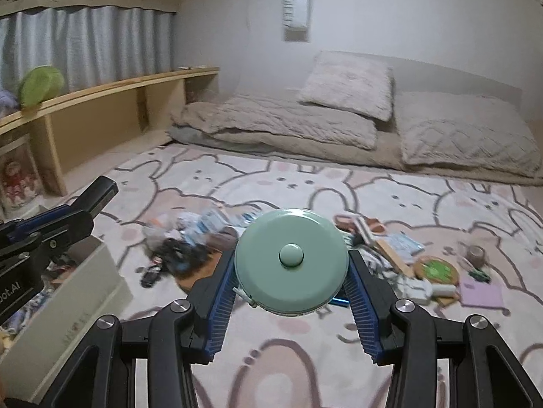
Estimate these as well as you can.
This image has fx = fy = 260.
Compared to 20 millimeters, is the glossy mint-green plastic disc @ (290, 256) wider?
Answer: yep
